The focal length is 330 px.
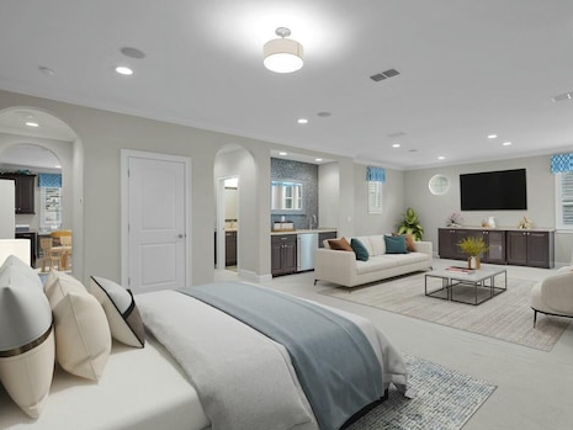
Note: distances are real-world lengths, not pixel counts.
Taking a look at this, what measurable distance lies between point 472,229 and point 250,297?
7.13m

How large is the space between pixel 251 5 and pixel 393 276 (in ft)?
16.5

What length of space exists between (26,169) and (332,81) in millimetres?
10144

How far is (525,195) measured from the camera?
727 cm

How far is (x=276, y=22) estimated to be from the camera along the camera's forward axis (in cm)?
247

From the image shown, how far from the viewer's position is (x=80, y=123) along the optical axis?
4260 millimetres

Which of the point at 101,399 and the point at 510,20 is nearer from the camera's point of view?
the point at 101,399

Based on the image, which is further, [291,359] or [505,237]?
[505,237]

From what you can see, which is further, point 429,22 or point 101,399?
point 429,22

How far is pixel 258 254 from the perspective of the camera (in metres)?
6.06

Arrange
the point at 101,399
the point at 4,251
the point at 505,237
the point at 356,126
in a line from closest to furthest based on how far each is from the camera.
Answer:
the point at 101,399 < the point at 4,251 < the point at 356,126 < the point at 505,237

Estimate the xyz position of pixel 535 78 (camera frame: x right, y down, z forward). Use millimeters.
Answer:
(2590, -1420, 3226)

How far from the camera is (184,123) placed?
5048mm

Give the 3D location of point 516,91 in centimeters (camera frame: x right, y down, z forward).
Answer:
(267, -142, 360)

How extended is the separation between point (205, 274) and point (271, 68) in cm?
352

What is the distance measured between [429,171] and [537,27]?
7098 millimetres

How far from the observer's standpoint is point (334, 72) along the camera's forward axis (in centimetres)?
326

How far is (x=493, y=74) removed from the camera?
10.4 ft

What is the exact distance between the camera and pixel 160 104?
441cm

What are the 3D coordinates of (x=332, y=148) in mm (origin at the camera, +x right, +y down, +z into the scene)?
(1012, -1432, 7055)

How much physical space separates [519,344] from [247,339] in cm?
272

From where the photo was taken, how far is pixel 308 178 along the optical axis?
808 cm

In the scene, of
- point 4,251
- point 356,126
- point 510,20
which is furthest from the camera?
point 356,126
